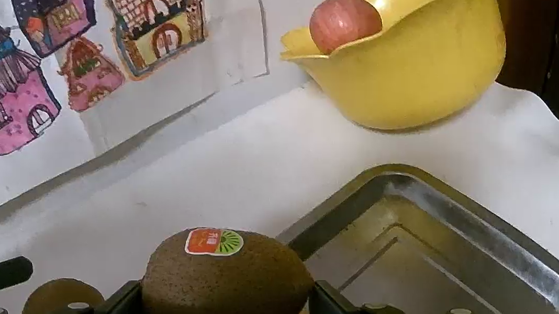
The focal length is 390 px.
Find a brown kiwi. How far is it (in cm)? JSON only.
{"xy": [223, 289], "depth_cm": 10.3}
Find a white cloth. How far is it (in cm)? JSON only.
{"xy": [223, 168], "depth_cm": 33.3}
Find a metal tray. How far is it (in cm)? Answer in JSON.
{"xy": [537, 268], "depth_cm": 18.6}
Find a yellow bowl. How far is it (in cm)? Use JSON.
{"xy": [422, 69], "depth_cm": 22.6}
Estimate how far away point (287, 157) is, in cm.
32.7
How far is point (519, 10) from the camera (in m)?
0.31
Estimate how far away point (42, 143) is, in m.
0.30
